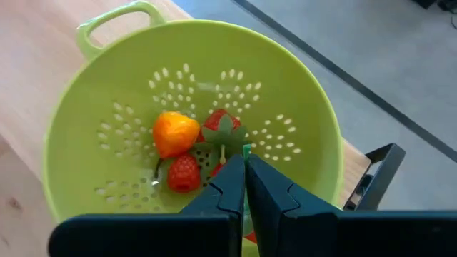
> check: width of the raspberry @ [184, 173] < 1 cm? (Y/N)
N
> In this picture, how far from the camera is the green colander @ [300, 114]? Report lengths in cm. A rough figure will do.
The green colander @ [300, 114] sits about 15 cm away.
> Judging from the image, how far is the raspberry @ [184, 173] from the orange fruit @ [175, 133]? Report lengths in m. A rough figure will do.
It's about 0.03 m.
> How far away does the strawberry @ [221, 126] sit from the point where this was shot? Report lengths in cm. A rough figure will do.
Its depth is about 16 cm.
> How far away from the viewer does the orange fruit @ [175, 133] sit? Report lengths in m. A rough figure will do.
Depth: 0.15 m.
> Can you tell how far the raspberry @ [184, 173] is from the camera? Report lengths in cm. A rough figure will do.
I'd estimate 15 cm.
